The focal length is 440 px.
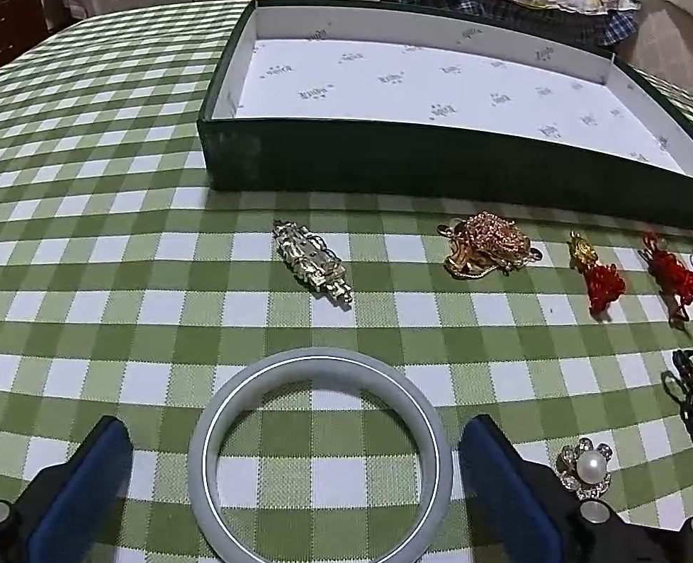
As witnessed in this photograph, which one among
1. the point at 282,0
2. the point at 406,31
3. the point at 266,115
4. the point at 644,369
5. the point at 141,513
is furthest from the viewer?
the point at 406,31

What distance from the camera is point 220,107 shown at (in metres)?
0.19

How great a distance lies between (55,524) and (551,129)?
30.8 centimetres

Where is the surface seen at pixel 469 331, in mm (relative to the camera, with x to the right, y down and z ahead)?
(42, 17, 146)

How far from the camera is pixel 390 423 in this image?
0.12 metres

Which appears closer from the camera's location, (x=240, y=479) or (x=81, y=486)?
(x=81, y=486)

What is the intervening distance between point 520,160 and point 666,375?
0.11 meters

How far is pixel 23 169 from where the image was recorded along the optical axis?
18.8 centimetres

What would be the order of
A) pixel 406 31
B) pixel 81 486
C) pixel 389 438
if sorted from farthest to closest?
pixel 406 31
pixel 389 438
pixel 81 486

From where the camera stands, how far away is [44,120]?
0.22m

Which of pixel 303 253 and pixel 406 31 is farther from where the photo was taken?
pixel 406 31

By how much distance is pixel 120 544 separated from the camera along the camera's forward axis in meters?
0.09

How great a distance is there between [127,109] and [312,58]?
0.436 feet

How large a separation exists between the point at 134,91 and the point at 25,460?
9.43 inches

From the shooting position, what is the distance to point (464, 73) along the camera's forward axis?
294 millimetres

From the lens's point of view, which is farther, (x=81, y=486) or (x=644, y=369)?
(x=644, y=369)

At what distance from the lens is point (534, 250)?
0.18 metres

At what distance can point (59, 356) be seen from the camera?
12.2 cm

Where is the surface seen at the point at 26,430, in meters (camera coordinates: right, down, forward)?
(-0.099, 0.046, 0.104)

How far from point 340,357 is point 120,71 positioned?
0.28 meters

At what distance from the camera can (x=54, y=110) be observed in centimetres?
23.1

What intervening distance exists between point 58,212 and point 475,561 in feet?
0.69

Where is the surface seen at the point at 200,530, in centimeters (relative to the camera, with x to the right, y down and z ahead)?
(-3.7, 6.5, 9.6)
